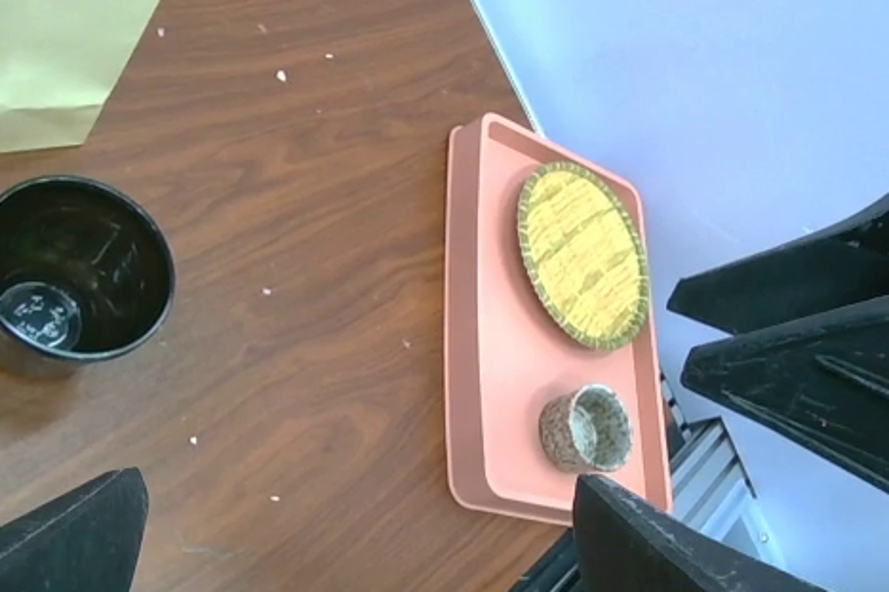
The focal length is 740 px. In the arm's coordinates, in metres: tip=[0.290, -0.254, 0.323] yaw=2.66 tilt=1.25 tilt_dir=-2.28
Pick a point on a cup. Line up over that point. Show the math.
Cup: pixel (71, 273)
Spot straight below the gripper: (40, 570)
Error right in the image ≈ -0.014 m (measured in the arm's xy plane; from this camera angle, the point appears right of the landing spot)
Error up in the image ≈ 0.155 m
Image right, in the arm's axes = (cos(yaw), sin(yaw)) = (cos(2.66), sin(2.66)) = (-0.886, 0.463)
Image up, in the arm's axes = (-sin(yaw), cos(yaw)) = (-0.463, -0.886)
Move = error right × image right + error up × image up = -0.014 × (-0.886, 0.463) + 0.155 × (-0.463, -0.886) = (-0.059, -0.144) m
Target = tip + move = (0.290, -0.254) + (-0.059, -0.144) = (0.231, -0.398) m
Length of the move = √((-0.059)² + (-0.144)²) = 0.156 m
Lined up already (within 0.02 m)? 0.156 ≥ 0.02, so no
